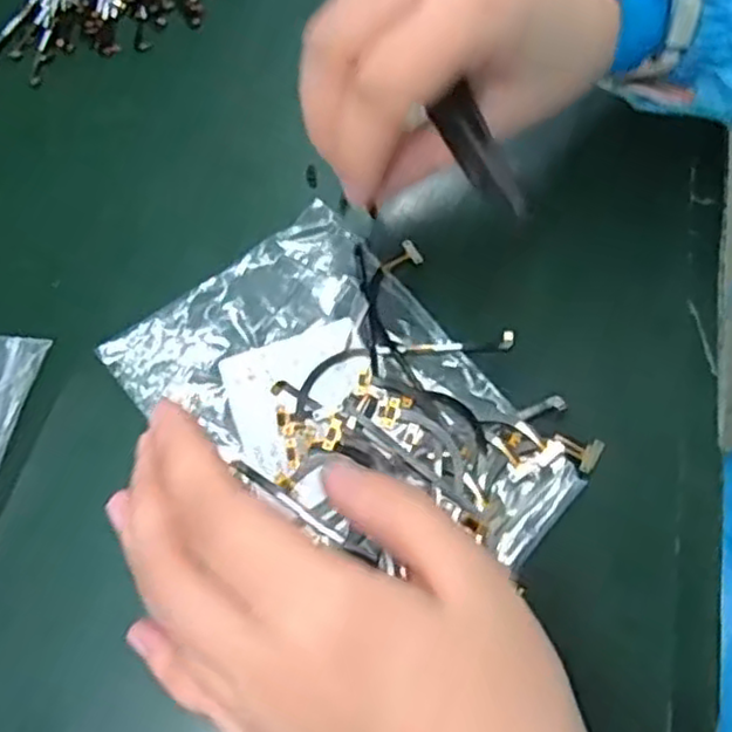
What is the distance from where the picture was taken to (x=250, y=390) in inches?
11.20

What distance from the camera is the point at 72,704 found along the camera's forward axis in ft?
0.870

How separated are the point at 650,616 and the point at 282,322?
162mm

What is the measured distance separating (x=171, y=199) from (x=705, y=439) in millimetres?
225

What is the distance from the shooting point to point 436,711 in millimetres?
179

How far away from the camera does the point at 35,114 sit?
0.332m

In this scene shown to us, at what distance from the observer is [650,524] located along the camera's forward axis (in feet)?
0.871

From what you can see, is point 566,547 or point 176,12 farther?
point 176,12

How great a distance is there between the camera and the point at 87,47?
0.341 m

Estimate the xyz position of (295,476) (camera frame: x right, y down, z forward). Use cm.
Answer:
(-2.2, 3.6, 27.2)

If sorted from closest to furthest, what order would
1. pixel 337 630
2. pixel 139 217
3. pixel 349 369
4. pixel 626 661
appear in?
1. pixel 337 630
2. pixel 626 661
3. pixel 349 369
4. pixel 139 217

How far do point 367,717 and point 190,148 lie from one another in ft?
0.752

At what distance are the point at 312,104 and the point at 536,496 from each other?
0.482 ft

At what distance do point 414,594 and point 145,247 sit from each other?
18.7 cm

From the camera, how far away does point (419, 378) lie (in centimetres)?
28.4

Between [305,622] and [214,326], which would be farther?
[214,326]

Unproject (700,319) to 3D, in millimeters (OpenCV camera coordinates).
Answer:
(130, -18, 291)

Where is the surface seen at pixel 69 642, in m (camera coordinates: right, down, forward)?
(-0.092, 0.086, 0.274)

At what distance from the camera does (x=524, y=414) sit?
0.905 feet

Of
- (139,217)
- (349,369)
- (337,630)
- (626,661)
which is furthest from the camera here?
(139,217)

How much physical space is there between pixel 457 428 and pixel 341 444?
0.133 feet

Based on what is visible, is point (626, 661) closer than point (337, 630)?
No

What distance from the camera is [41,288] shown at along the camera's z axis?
310mm
